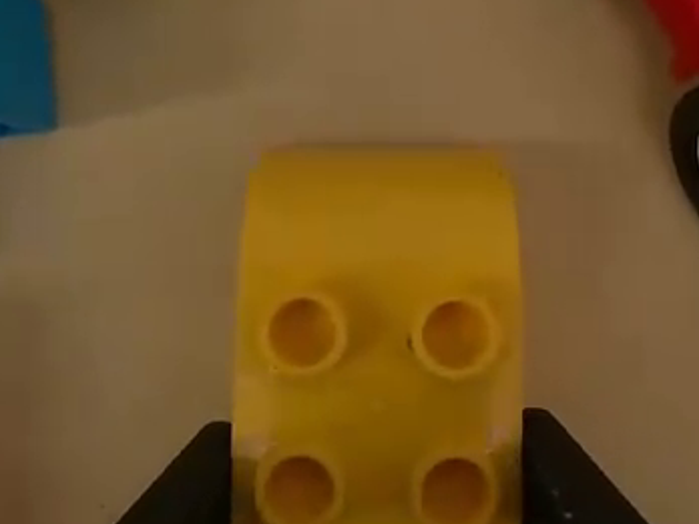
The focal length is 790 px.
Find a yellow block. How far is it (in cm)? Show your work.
Position in the image: (378, 388)
Opposite edges: (234, 399), (521, 399)
Apparent size = 521 - 234 = 287 px
Actual size ≈ 3.1 cm
Depth = focal length · actual size / apparent size = 790 · 3.1 / 287 = 8.5 cm
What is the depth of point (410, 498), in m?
0.080
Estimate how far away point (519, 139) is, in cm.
11.4
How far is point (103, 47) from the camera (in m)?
0.116
